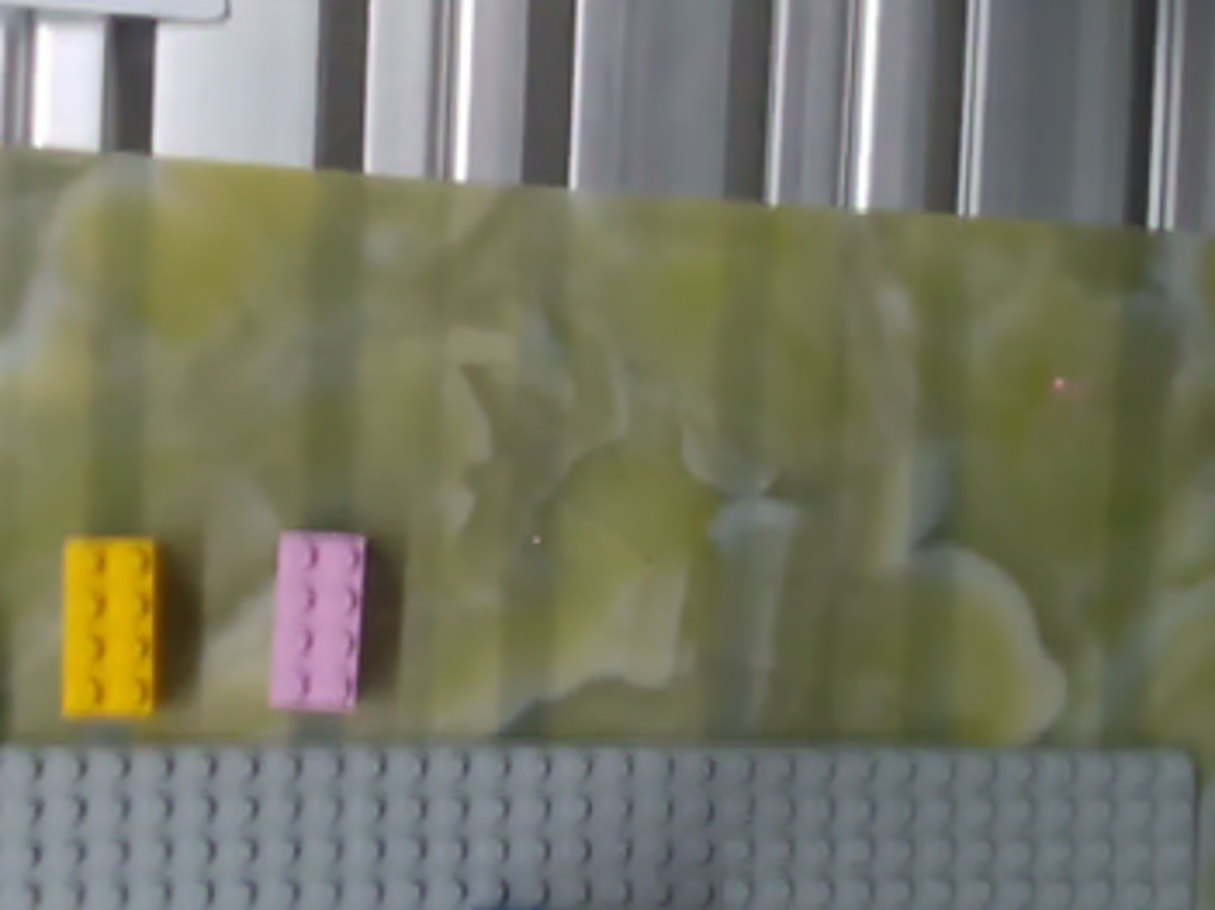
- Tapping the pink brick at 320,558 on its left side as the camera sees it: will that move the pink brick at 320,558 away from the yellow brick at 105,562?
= yes
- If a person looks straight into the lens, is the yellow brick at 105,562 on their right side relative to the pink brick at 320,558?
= yes
